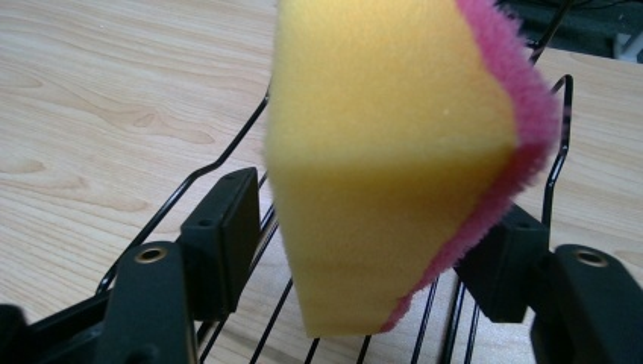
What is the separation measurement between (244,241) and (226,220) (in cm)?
1.4

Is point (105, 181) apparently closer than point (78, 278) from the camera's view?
No

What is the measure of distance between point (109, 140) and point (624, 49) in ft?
5.449

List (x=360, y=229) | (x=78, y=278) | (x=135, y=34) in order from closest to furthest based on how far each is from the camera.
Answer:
1. (x=360, y=229)
2. (x=78, y=278)
3. (x=135, y=34)

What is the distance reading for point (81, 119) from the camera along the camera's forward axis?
237mm

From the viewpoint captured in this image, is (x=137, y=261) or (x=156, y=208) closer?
(x=137, y=261)

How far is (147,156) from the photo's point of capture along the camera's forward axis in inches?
8.49

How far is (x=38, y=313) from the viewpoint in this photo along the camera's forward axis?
16.3 centimetres

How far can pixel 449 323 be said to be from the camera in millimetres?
154

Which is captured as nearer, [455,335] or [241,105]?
[455,335]

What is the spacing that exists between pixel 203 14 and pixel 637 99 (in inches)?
14.06

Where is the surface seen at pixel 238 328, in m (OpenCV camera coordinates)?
(-0.039, 0.069, 0.156)

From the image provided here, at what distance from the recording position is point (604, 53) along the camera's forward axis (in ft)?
4.141

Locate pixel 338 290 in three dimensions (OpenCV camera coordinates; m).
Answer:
(0.004, 0.024, 0.074)

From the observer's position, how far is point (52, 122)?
23.7cm

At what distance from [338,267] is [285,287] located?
0.112 m

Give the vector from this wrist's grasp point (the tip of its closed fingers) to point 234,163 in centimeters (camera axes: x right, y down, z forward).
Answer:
(-6.4, -2.1, 9.9)

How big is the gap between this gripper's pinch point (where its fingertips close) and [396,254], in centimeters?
5.6

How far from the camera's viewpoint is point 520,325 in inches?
6.00

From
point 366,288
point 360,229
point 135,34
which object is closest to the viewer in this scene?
point 360,229

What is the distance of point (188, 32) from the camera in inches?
11.55

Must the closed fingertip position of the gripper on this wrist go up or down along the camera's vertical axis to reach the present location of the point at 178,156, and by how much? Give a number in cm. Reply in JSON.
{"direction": "up", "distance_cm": 2.5}

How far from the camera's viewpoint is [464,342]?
0.149 meters

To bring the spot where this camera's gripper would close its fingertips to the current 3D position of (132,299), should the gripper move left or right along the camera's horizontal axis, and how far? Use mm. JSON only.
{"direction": "left", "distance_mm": 41}

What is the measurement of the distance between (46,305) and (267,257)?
0.371 feet

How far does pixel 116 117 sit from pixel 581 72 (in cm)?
34.9

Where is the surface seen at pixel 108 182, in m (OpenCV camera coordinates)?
(-0.133, 0.000, 0.205)
